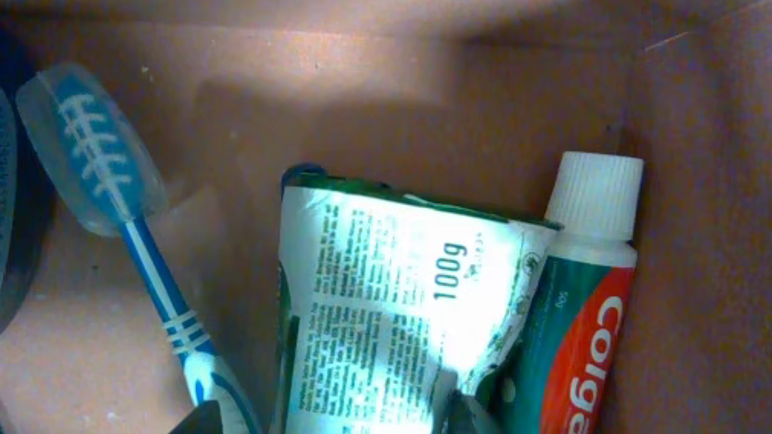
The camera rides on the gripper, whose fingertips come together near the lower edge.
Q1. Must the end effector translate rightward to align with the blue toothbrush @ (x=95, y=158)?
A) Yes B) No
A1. B) No

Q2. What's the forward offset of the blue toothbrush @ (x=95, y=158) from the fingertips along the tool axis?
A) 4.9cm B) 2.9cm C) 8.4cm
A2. B) 2.9cm

